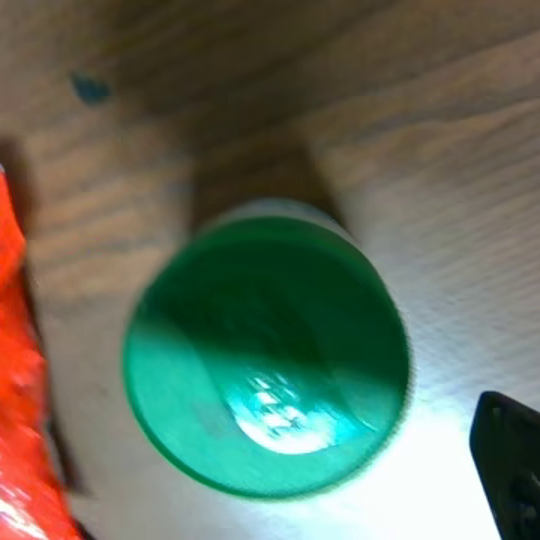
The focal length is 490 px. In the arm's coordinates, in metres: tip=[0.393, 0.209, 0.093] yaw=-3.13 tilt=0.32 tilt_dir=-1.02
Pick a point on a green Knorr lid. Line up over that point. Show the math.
Green Knorr lid: at (267, 347)
Going straight down, the gripper lands at: (221, 422)
Error right in the image ≈ 0.010 m
Error up in the image ≈ 0.018 m
Image right, in the arm's axes = (cos(yaw), sin(yaw)) = (cos(-3.13), sin(-3.13)) = (-1.000, -0.012)
Image up, in the arm's axes = (-sin(yaw), cos(yaw)) = (0.012, -1.000)
Move = error right · image right + error up · image up = 0.010 · (-1.000, -0.012) + 0.018 · (0.012, -1.000) = (-0.010, -0.018) m
Goal = tip + move = (0.393, 0.209) + (-0.010, -0.018) = (0.383, 0.191) m
Length of the move = √((-0.010)² + (-0.018)²) = 0.021 m
Lined up already (within 0.02 m)? 0.021 ≥ 0.02, so no
